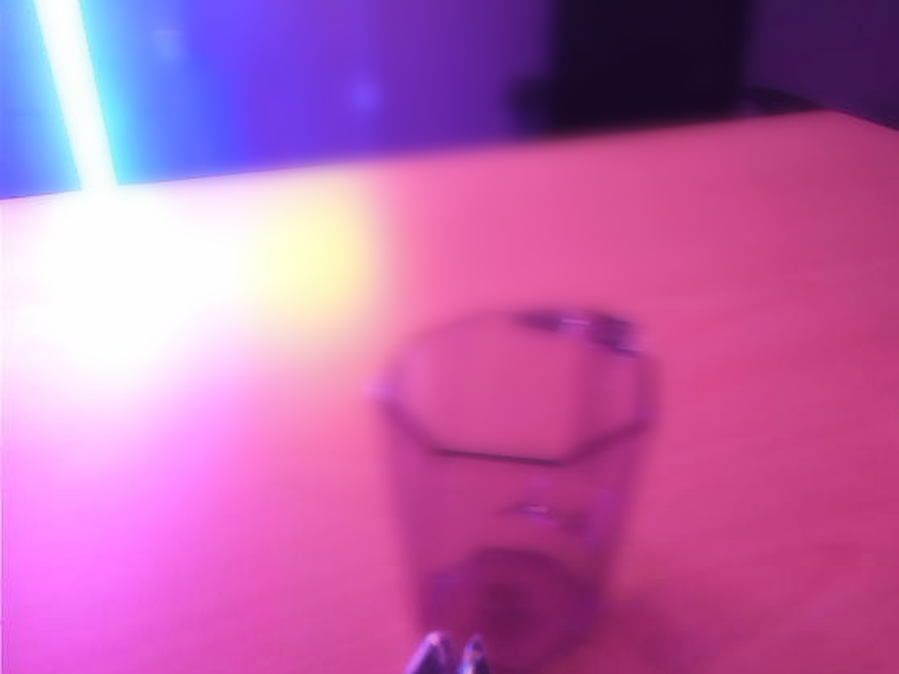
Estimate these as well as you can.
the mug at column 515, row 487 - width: 73 millimeters
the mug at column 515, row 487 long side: 117 millimeters
